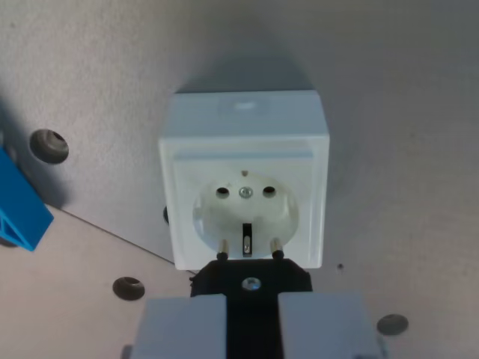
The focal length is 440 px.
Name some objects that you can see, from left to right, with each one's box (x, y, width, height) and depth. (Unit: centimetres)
- blue plastic part: [0, 147, 53, 104]; 20.5 cm
- white power socket: [159, 90, 170, 180]; 15.9 cm

